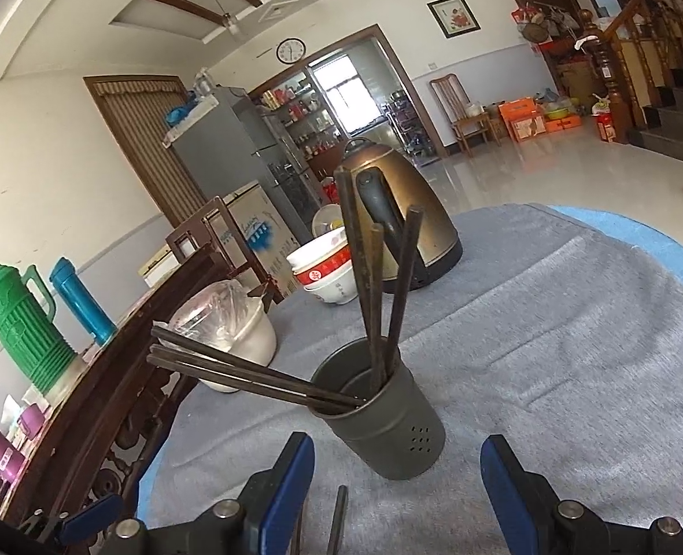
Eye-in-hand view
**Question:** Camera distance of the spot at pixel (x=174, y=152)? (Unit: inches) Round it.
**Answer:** approximately 111 inches

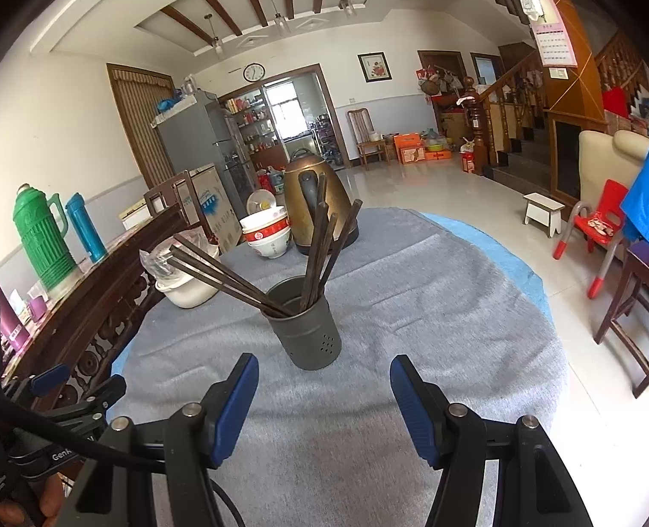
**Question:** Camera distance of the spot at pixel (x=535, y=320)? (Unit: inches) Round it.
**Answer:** approximately 10 inches

